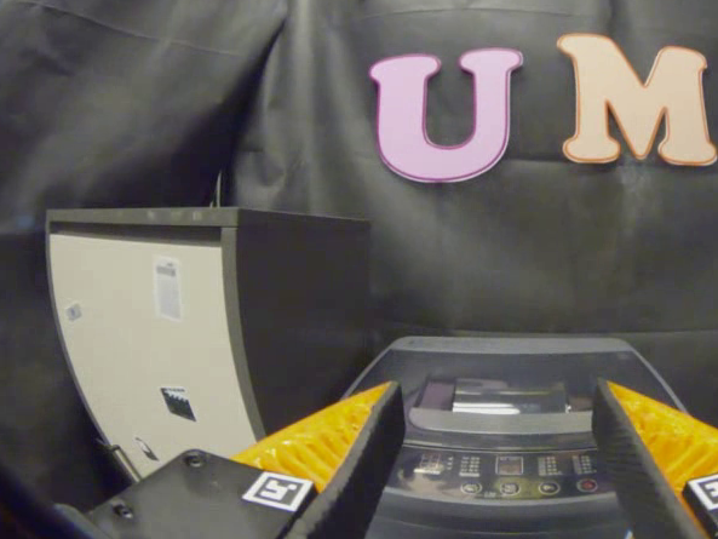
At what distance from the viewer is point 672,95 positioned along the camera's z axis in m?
0.373

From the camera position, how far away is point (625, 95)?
405 mm

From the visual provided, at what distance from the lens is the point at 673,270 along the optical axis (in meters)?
0.409

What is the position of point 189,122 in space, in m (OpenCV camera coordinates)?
(-0.349, -0.290, 0.662)

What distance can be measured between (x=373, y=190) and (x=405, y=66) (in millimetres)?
227

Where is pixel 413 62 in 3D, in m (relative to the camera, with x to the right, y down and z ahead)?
(0.058, -0.358, 0.528)

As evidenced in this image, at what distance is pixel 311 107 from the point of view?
0.616 metres

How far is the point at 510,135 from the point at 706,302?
1.296 ft

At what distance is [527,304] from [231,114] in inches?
25.70

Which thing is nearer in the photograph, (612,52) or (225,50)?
(612,52)

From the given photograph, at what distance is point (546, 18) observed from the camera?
0.424m

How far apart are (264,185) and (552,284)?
49.6 centimetres

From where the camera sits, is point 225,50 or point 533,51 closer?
point 533,51

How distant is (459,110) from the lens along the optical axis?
0.511 metres

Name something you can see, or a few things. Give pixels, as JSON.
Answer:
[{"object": "lid", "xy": [488, 391]}, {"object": "washing machine", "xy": [500, 512]}, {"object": "tall cabinet", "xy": [149, 331]}]

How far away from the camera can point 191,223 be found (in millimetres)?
299

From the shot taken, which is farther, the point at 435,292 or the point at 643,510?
the point at 435,292

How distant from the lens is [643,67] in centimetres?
38.7
